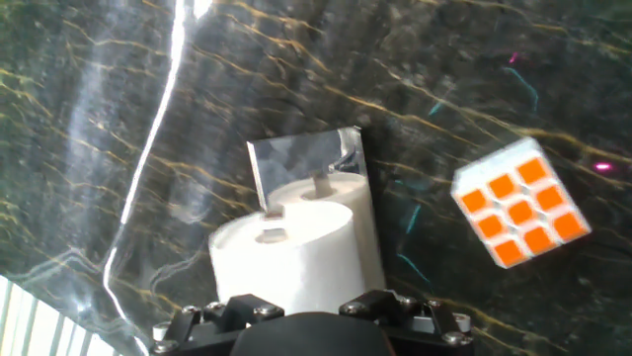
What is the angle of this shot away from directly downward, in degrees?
24°

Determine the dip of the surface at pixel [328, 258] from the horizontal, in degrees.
46°

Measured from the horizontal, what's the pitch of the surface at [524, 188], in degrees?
0°

